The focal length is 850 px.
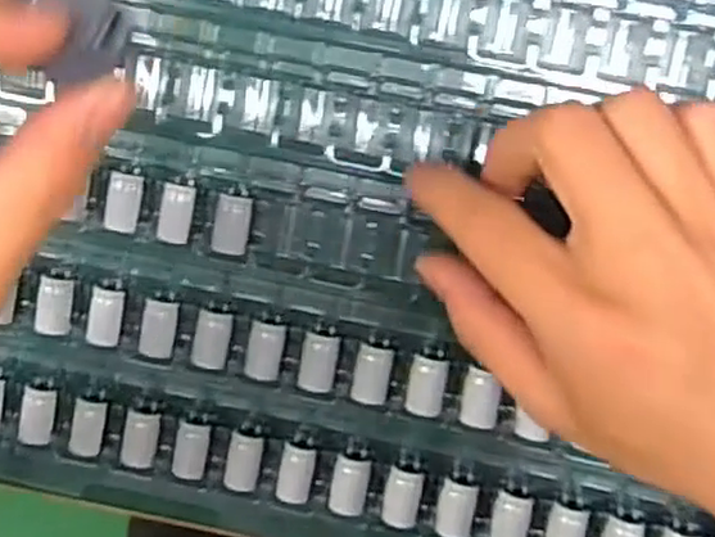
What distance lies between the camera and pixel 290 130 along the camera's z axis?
0.969ft

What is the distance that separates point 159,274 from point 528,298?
0.138m

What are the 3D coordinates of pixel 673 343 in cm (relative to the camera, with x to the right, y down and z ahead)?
(7.9, 1.9, 21.4)

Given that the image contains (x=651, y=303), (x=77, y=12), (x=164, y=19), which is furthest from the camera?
(x=164, y=19)

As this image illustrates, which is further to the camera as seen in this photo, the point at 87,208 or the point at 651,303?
the point at 87,208

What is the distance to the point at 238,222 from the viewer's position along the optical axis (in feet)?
0.970

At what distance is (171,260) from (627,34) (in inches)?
6.86

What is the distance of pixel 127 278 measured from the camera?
0.303m

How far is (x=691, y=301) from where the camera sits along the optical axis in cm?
21.6

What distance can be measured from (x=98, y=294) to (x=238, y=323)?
0.052m

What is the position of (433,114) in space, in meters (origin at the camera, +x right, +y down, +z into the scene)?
(0.026, -0.053, 0.292)

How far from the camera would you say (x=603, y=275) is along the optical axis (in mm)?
218

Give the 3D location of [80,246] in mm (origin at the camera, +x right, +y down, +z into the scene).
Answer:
(-99, -8, 302)

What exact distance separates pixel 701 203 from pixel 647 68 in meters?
0.072

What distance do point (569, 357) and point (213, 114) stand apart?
15.0cm

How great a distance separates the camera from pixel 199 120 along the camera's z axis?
296 mm

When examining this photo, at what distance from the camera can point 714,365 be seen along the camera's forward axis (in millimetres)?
218

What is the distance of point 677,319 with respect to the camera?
21.4cm

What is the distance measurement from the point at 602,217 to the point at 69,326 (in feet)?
0.631

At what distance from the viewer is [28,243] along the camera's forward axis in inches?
7.15

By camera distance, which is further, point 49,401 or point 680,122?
point 49,401

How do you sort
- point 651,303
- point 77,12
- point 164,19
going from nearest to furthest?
point 77,12
point 651,303
point 164,19
